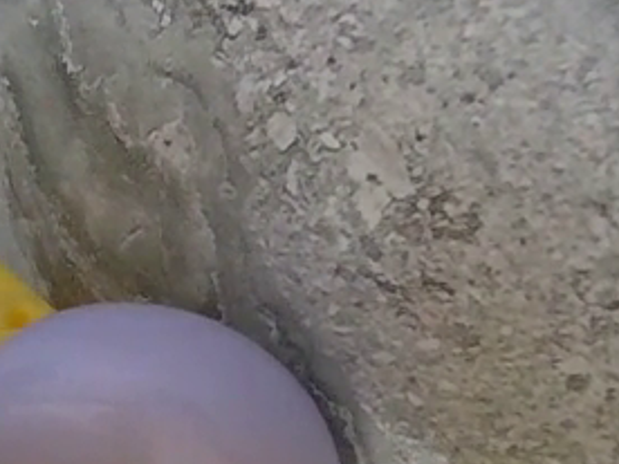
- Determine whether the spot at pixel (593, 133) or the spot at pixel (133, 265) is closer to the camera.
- the spot at pixel (593, 133)
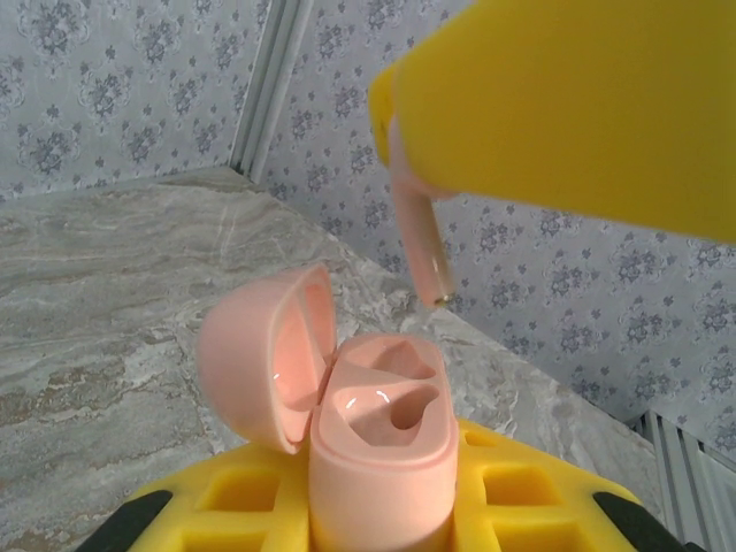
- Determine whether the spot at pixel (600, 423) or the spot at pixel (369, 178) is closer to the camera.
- the spot at pixel (600, 423)
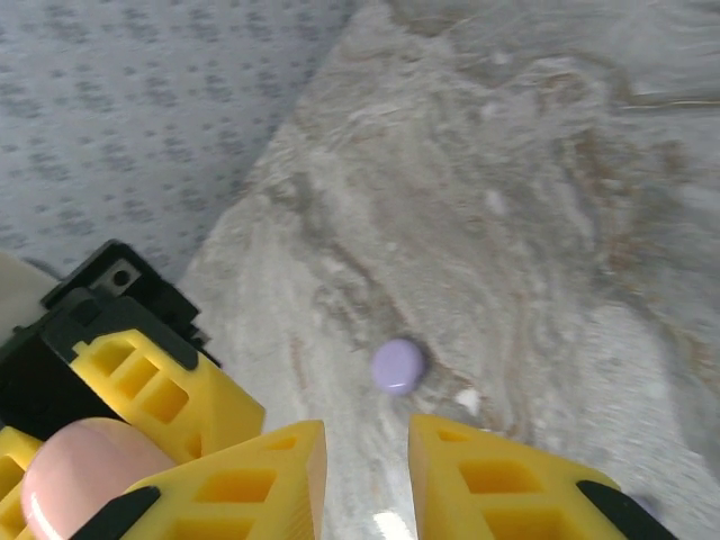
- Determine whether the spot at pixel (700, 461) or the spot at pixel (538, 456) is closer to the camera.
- the spot at pixel (538, 456)
